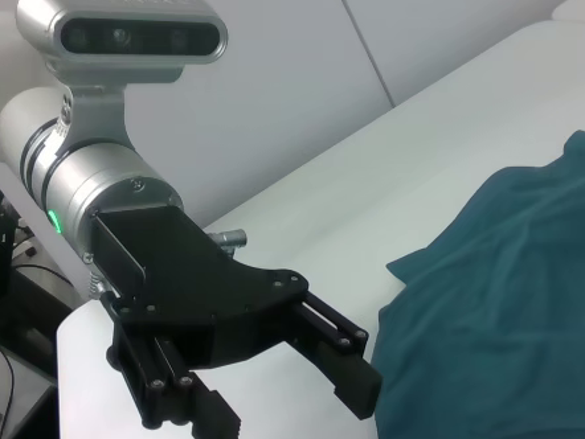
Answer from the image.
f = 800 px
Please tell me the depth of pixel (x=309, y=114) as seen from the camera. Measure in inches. 35.7 inches
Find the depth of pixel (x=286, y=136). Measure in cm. 90.9 centimeters
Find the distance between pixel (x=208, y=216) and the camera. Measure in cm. 91.1 centimeters
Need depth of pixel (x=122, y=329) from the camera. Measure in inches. 12.1 inches
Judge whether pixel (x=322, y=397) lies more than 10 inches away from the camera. yes
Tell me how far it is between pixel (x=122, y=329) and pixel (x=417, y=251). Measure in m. 0.310 meters
